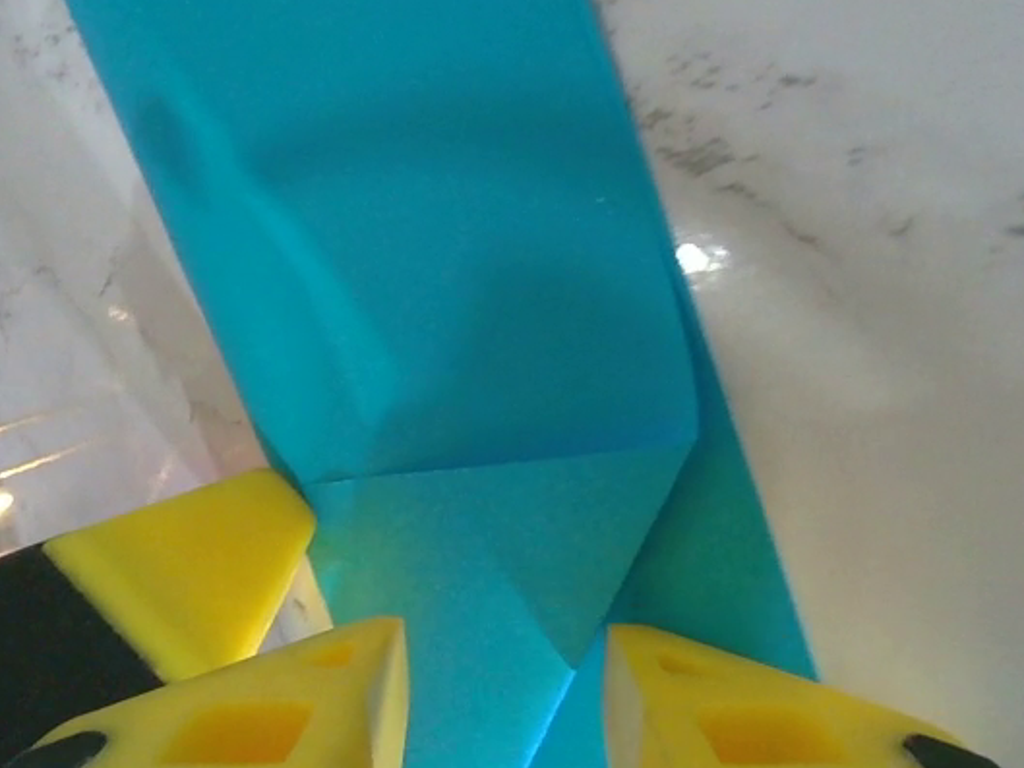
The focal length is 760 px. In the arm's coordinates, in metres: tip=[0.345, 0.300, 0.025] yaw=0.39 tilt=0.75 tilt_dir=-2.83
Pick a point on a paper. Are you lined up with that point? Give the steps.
Paper: pixel (448, 283)
Going straight down, the gripper lands at: (562, 617)
Offset right in the image ≈ -0.020 m
Offset up in the image ≈ 0.042 m
Image right, in the arm's axes = (cos(yaw), sin(yaw)) = (cos(0.39), sin(0.39)) = (0.925, 0.380)
Image up, in the arm's axes = (-sin(yaw), cos(yaw)) = (-0.380, 0.925)
Move = offset right · image right + offset up · image up = -0.020 · (0.925, 0.380) + 0.042 · (-0.380, 0.925) = (-0.034, 0.031) m
Target = tip + move = (0.345, 0.300) + (-0.034, 0.031) = (0.311, 0.331) m
Distance to move = √((-0.034)² + 0.031²) = 0.046 m
Lined up (within 0.02 m)? 0.046 ≥ 0.02, so no
